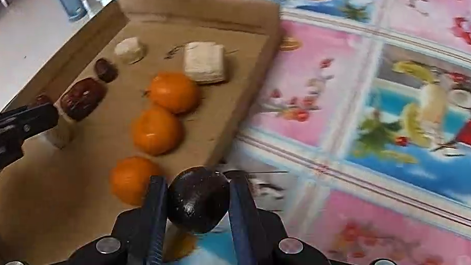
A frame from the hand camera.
Which vertical edge of the frame is the closest one to the cardboard tray located at (49,203), right or left?
=> left
If you swept your gaze across the photo from one side edge to the other, which edge, left or right, should you start from to reach the cardboard tray located at (49,203) as early as possible?
=> left
